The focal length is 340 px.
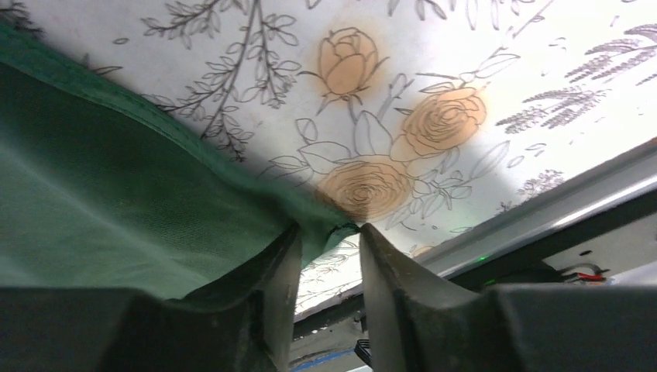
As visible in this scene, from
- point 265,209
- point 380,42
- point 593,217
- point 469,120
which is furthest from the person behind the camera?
point 593,217

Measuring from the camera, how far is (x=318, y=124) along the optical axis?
0.346 feet

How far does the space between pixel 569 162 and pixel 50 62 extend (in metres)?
0.17

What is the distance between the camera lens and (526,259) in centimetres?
17.9

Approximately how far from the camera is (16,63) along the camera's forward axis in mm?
79

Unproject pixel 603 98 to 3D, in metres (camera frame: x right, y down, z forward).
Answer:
(0.089, -0.030, 0.109)

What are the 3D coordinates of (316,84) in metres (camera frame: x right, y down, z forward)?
(-0.004, -0.030, 0.094)

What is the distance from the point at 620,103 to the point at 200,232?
0.514 feet

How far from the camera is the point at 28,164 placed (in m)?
0.10

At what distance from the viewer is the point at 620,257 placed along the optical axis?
18.4 cm

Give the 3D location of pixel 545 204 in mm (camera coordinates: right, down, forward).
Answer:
(103, 7, 161)

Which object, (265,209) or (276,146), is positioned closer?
(276,146)

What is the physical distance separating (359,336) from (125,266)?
192mm

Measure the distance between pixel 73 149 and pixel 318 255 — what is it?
4.19 inches

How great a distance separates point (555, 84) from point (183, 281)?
0.18 m

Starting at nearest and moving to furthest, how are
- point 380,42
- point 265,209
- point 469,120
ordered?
1. point 380,42
2. point 469,120
3. point 265,209

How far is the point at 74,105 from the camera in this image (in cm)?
8.8

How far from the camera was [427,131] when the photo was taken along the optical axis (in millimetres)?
112

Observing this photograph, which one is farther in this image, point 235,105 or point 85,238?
point 85,238

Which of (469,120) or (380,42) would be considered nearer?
(380,42)

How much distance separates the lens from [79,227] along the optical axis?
0.13 m

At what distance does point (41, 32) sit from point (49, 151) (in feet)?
0.11

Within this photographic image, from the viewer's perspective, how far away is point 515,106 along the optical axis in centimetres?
10.8
